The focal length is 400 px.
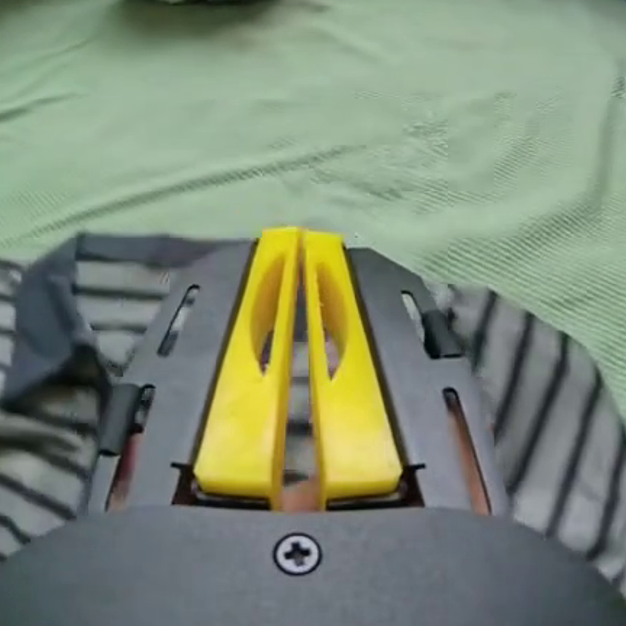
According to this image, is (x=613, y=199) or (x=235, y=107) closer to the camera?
(x=613, y=199)

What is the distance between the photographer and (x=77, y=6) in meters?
0.69

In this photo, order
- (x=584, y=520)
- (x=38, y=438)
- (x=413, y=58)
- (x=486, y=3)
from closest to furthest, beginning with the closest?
(x=584, y=520), (x=38, y=438), (x=413, y=58), (x=486, y=3)

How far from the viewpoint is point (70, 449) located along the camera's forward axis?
0.28 m

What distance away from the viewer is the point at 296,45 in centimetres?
54.2

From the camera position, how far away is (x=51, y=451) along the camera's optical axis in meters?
0.28

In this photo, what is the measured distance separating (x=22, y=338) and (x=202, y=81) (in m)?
0.42

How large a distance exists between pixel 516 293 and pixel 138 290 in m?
0.33

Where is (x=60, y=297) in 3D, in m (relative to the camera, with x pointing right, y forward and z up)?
(-0.227, 0.323, 0.007)

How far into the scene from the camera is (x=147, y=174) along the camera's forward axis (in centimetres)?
41.4

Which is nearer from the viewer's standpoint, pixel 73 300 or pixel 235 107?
pixel 73 300

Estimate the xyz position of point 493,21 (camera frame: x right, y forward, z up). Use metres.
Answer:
(0.333, 0.557, 0.512)

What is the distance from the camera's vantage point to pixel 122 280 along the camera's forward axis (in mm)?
344

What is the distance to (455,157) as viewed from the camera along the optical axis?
40.8 centimetres

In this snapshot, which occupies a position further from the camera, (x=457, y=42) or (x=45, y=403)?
(x=457, y=42)

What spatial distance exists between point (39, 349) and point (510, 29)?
0.82 m

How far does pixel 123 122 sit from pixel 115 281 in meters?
0.27

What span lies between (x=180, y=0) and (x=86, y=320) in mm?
722

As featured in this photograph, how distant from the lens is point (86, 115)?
0.48 m

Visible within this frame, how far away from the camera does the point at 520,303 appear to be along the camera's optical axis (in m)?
0.32

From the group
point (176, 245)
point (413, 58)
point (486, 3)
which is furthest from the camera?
point (486, 3)

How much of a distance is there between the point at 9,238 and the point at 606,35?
1.04m

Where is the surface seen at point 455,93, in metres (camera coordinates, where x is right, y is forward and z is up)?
(0.192, 0.461, 0.285)
